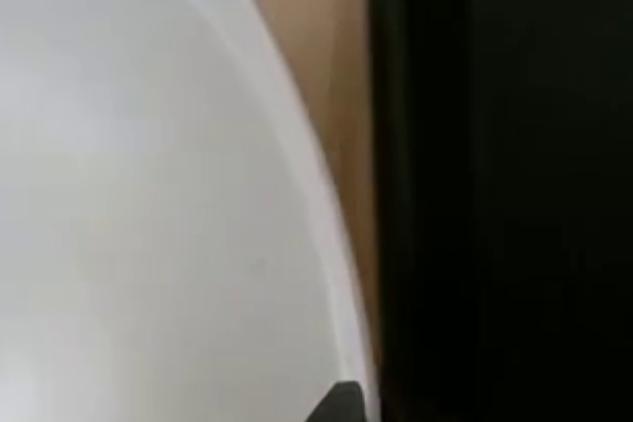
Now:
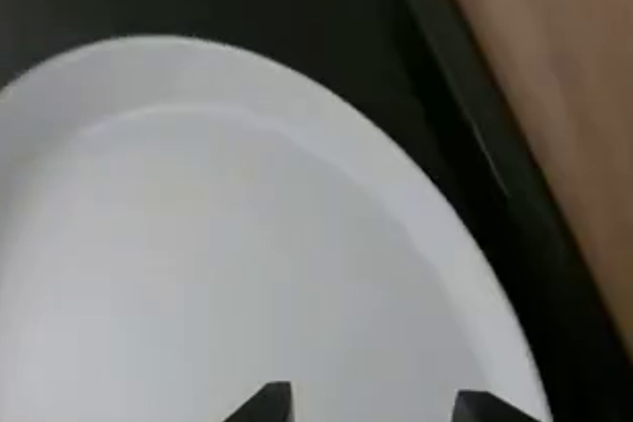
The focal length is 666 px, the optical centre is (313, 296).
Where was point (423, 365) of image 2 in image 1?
out of view
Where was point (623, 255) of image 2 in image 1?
out of view
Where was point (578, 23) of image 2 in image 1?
out of view
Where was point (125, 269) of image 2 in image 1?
out of view
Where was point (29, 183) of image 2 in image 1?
out of view
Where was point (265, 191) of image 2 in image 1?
out of view
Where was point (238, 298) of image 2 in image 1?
out of view
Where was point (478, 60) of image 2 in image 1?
out of view
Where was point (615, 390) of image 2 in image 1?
out of view
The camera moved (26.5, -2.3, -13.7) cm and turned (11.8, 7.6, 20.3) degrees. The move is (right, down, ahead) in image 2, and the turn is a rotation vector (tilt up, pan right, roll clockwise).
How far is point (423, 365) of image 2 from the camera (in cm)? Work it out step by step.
In image 1: out of view, so can't triangulate
Depth: about 21.2 cm
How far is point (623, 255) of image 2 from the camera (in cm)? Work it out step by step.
In image 1: out of view, so can't triangulate
Depth: about 20.5 cm
